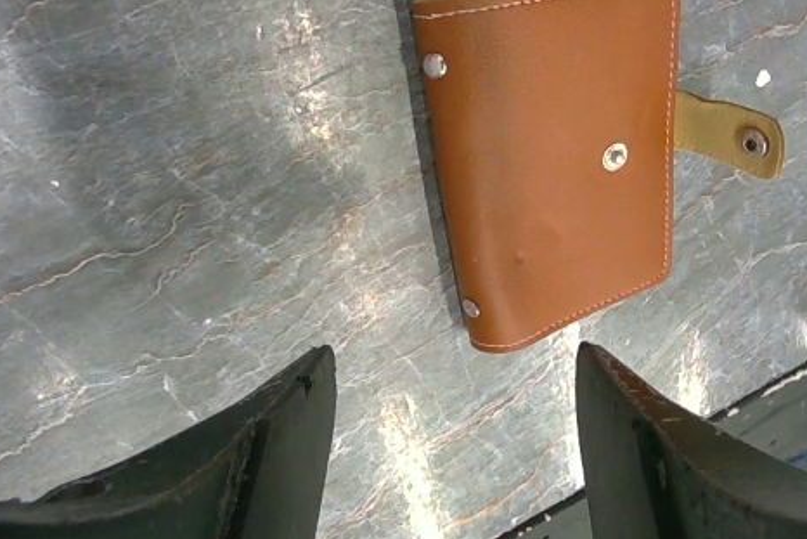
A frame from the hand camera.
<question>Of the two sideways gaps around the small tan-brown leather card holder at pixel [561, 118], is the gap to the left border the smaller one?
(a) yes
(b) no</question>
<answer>b</answer>
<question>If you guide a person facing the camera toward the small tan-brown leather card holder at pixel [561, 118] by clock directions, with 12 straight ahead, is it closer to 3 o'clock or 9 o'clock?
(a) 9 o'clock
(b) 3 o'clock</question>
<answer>a</answer>
